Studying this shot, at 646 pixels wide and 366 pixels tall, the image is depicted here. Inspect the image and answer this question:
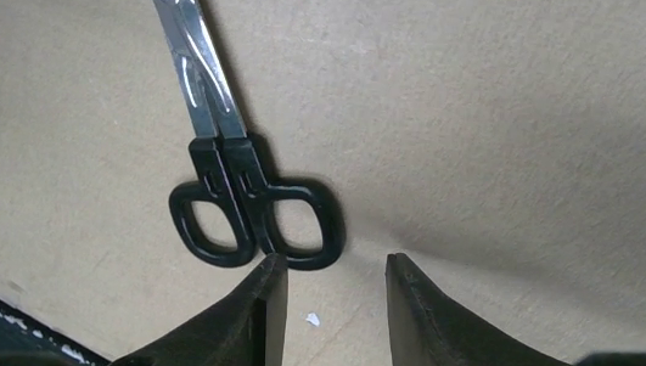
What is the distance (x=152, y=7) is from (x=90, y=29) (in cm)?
2.6

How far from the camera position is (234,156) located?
0.16 metres

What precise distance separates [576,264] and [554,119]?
0.138 feet

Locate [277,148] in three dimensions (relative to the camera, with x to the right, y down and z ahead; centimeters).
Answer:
(-1.3, -1.0, 15.9)

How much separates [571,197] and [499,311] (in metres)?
0.04

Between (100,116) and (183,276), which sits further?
(183,276)

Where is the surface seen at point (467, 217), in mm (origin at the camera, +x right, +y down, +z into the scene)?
(40, 10, 145)

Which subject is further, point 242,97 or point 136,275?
point 136,275

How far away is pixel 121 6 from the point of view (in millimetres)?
158

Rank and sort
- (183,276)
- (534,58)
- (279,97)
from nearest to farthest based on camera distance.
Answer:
(534,58) → (279,97) → (183,276)

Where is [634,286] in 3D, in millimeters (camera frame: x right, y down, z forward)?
(82, 27, 135)

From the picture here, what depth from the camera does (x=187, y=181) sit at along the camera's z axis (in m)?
0.18

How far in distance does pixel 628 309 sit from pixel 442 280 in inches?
2.02

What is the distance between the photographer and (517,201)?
5.40 inches

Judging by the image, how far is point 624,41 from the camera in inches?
4.37

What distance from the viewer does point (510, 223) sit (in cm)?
14.1

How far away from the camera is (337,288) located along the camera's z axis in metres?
0.18

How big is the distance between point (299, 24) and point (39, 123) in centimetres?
11.4

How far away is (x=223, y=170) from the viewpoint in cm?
16.2

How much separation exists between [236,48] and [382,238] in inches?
2.73

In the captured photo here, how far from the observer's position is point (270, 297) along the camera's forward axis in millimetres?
110

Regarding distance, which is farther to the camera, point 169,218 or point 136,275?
point 136,275

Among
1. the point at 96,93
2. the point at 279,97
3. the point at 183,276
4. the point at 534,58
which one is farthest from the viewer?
the point at 183,276
